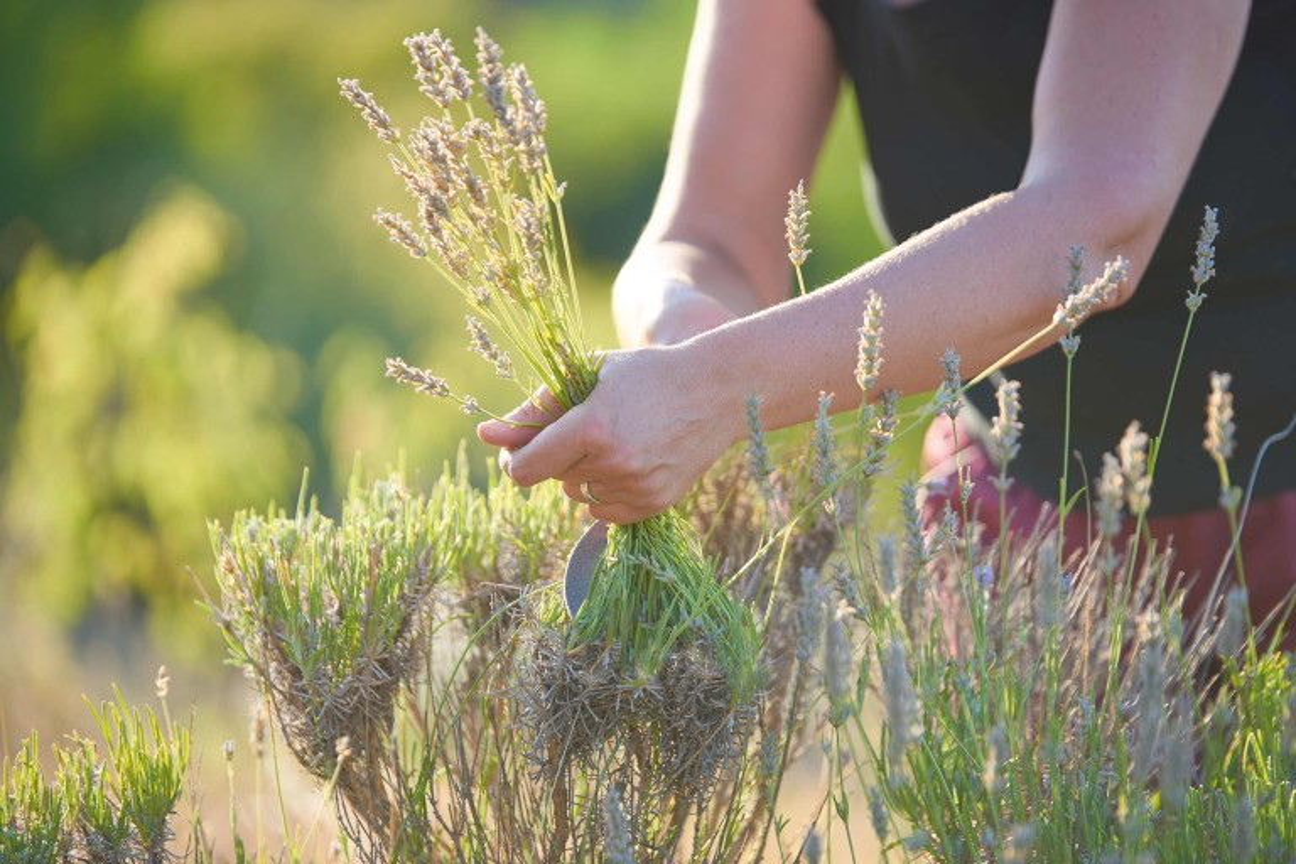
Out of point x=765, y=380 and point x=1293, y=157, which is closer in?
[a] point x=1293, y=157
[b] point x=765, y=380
b
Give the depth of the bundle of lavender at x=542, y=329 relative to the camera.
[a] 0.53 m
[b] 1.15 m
b
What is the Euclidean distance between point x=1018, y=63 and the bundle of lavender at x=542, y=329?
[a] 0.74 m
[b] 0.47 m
b
